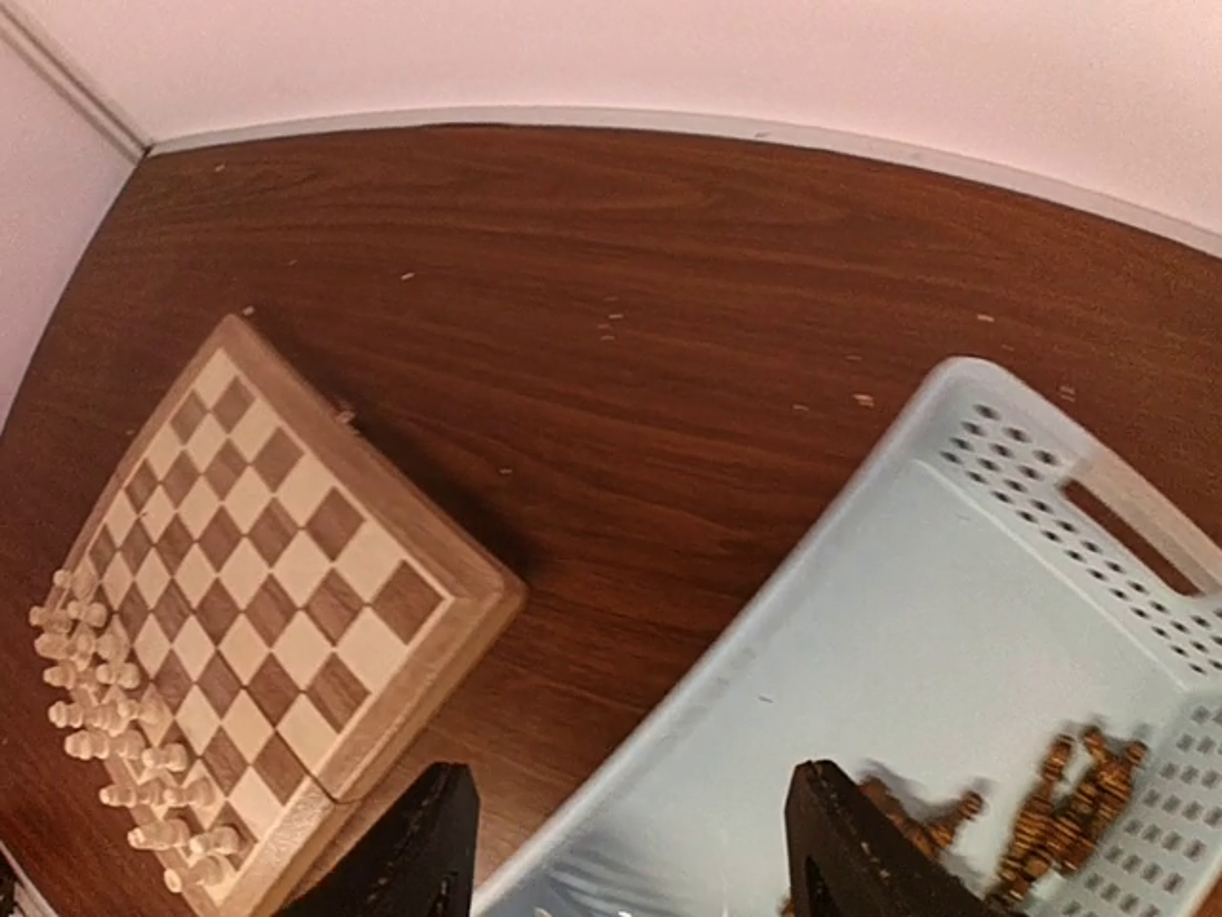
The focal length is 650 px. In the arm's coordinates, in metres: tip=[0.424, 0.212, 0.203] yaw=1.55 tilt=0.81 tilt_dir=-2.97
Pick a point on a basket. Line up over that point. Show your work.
Basket: at (957, 619)
Spot straight below the gripper: (719, 732)
Offset right in the picture ≈ 0.110 m
Offset up in the picture ≈ 0.039 m
Picture right, in the arm's axes = (cos(yaw), sin(yaw)) = (cos(1.55), sin(1.55)) = (0.021, 1.000)
Picture up, in the arm's axes = (-sin(yaw), cos(yaw)) = (-1.000, 0.021)
Move = offset right × picture right + offset up × picture up = 0.110 × (0.021, 1.000) + 0.039 × (-1.000, 0.021) = (-0.037, 0.111) m
Target = tip + move = (0.424, 0.212) + (-0.037, 0.111) = (0.387, 0.323) m
Length of the move = √((-0.037)² + 0.111²) = 0.117 m
Lined up before moving (within 0.02 m)? 0.117 ≥ 0.02, so no
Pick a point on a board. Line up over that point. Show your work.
Board: at (298, 606)
Spot straight below the gripper: (719, 732)
Offset right in the picture ≈ -0.205 m
Offset up in the picture ≈ 0.057 m
Picture right, in the arm's axes = (cos(yaw), sin(yaw)) = (cos(1.55), sin(1.55)) = (0.021, 1.000)
Picture up, in the arm's axes = (-sin(yaw), cos(yaw)) = (-1.000, 0.021)
Move = offset right × picture right + offset up × picture up = -0.205 × (0.021, 1.000) + 0.057 × (-1.000, 0.021) = (-0.061, -0.204) m
Target = tip + move = (0.424, 0.212) + (-0.061, -0.204) = (0.363, 0.008) m
Length of the move = √((-0.061)² + (-0.204)²) = 0.213 m
Lined up before moving (within 0.02 m)? 0.213 ≥ 0.02, so no
